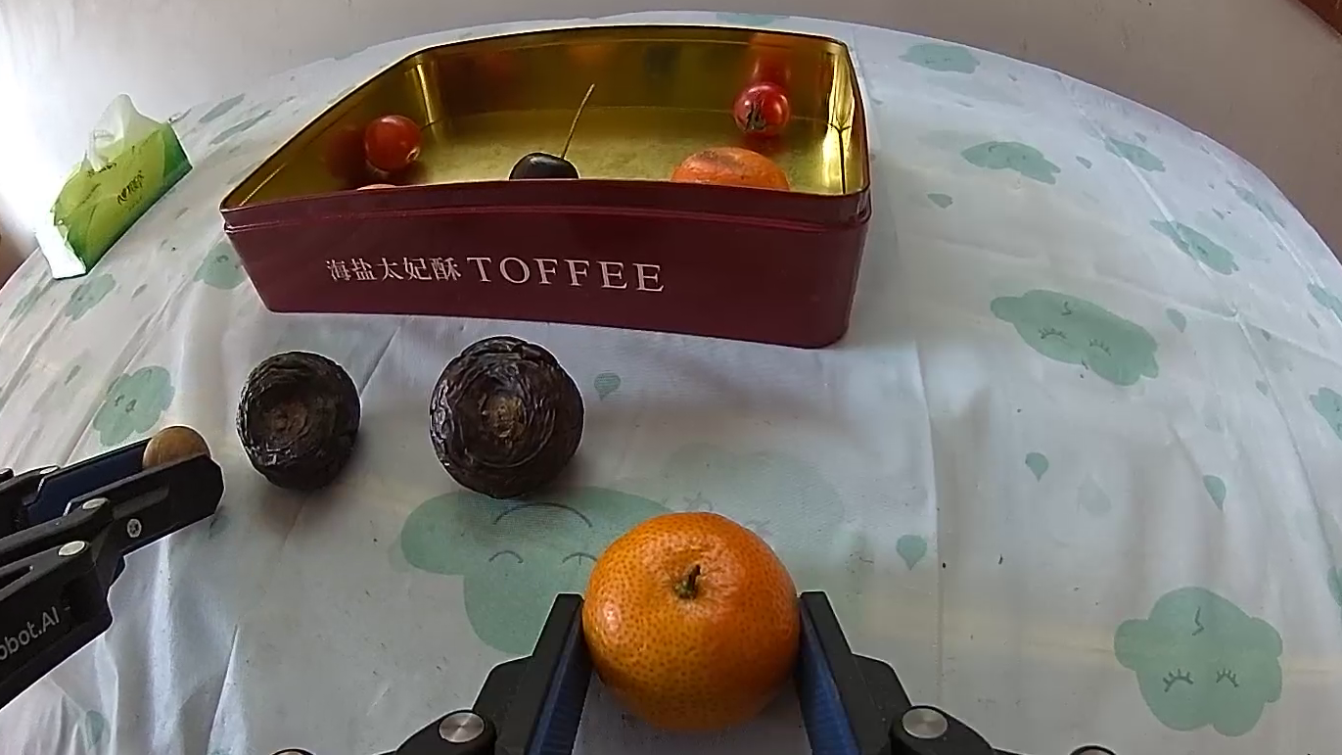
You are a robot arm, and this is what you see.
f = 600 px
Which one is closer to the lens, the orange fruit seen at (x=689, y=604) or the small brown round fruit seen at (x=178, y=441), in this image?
The orange fruit
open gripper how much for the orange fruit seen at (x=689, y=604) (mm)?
38 millimeters
